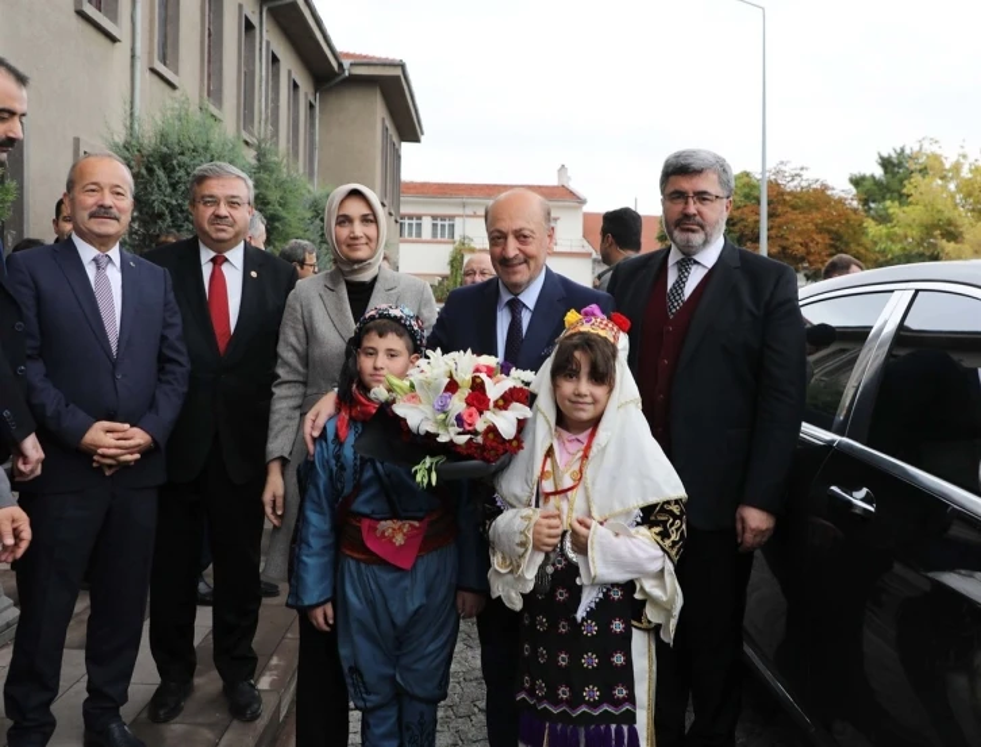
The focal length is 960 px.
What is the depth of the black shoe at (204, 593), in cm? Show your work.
Edges: (203, 576), (203, 606)
True size across the line of sight: about 17.5 cm
Apparent size = 606 - 576 = 30 px
Distance = focal length * true size / apparent size = 960 * 17.5 / 30 = 560.0 cm
